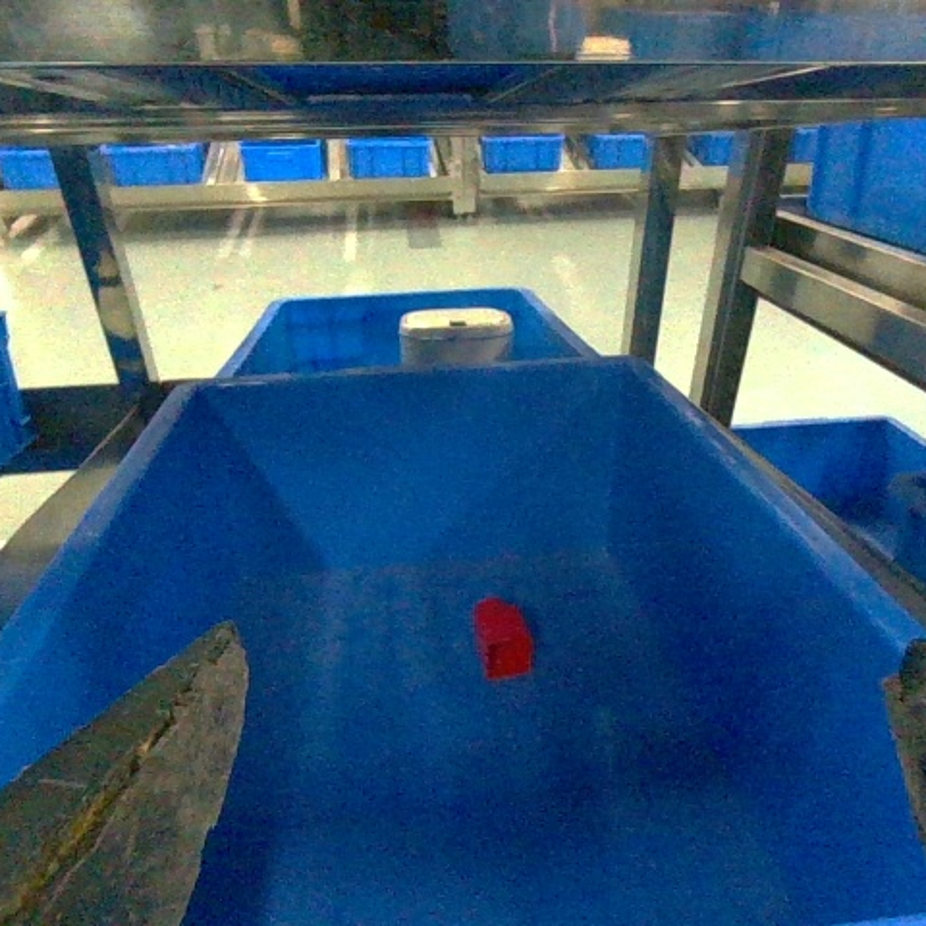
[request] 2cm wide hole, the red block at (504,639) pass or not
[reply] No
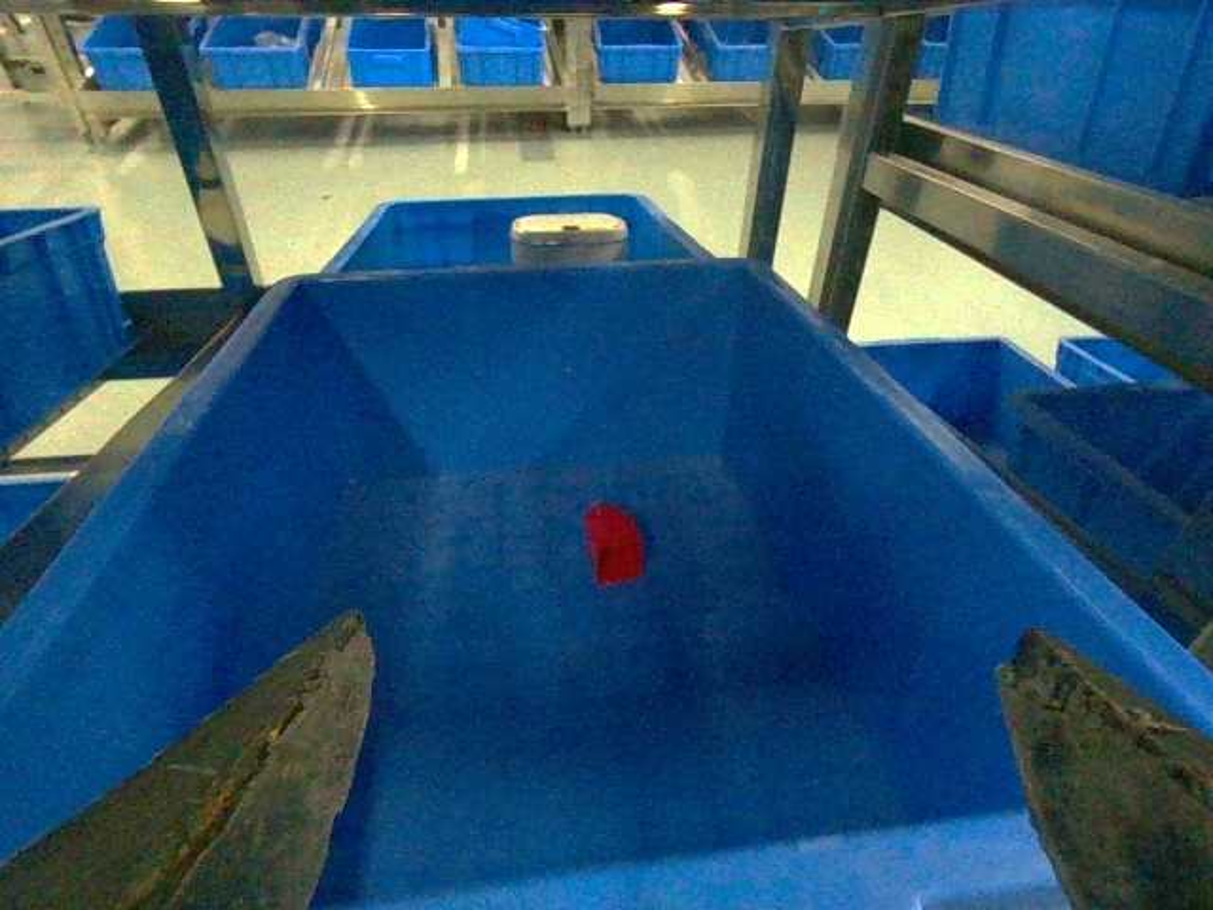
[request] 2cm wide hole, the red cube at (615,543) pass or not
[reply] No
